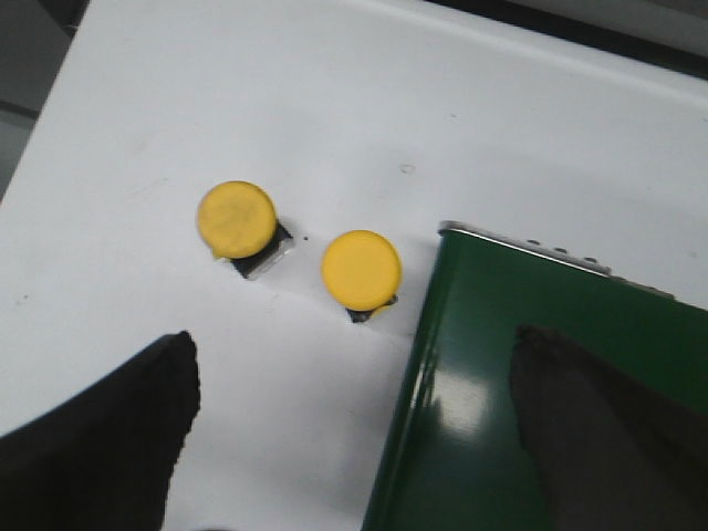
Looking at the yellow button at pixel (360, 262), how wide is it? 4 centimetres.
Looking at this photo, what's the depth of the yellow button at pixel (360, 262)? 26 centimetres.
